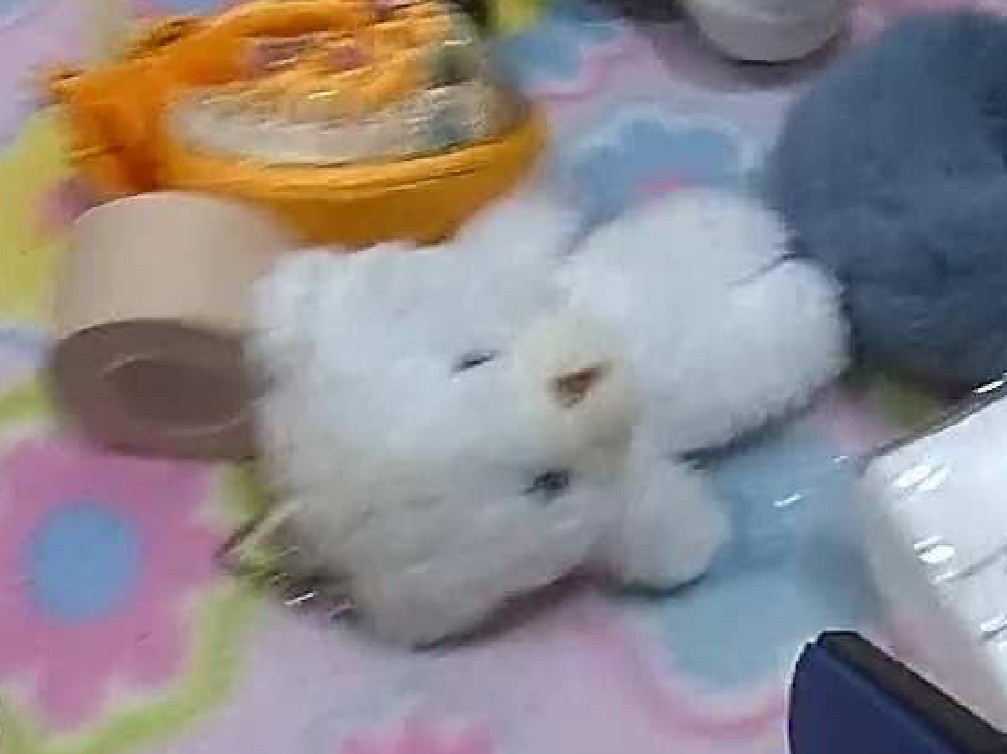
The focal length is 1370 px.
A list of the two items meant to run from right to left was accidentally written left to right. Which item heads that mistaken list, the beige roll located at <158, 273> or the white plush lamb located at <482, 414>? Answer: the beige roll
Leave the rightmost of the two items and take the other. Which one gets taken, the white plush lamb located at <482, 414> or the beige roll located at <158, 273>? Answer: the beige roll
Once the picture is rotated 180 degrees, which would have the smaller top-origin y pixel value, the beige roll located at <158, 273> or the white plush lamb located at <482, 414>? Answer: the white plush lamb
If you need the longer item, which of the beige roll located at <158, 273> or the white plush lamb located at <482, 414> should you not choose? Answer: the beige roll
